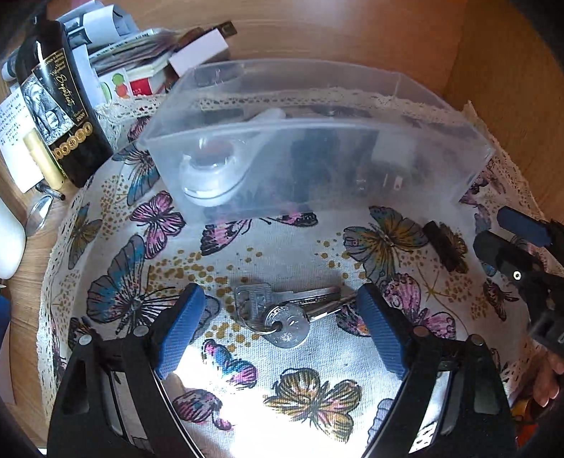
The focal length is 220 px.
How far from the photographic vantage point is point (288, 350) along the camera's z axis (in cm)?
10.2

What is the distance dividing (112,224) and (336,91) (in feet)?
0.99

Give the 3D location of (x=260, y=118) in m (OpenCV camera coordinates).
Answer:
(-0.021, -0.107, 0.193)

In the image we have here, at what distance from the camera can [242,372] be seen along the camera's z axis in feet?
0.31

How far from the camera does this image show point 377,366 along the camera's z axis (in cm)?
9.6

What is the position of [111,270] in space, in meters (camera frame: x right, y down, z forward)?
(-0.119, 0.029, 0.117)

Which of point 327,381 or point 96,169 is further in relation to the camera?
point 96,169

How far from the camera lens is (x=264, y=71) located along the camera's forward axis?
0.20m

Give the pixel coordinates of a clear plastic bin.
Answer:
(317, 154)

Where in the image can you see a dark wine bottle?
[56,100]

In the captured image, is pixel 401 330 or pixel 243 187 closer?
pixel 401 330

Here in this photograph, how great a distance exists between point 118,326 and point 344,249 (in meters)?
0.15

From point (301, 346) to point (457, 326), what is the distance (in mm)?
112

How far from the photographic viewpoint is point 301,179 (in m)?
0.12

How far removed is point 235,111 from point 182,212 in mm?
167

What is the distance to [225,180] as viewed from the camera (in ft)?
0.38

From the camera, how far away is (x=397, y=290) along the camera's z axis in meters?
0.12

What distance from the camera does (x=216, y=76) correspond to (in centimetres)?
19.0

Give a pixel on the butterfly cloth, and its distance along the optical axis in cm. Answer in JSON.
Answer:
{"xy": [210, 254], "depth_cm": 13.1}

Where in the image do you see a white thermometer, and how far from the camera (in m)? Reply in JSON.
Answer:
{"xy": [213, 172], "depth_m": 0.108}

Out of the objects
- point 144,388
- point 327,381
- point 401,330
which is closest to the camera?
point 144,388
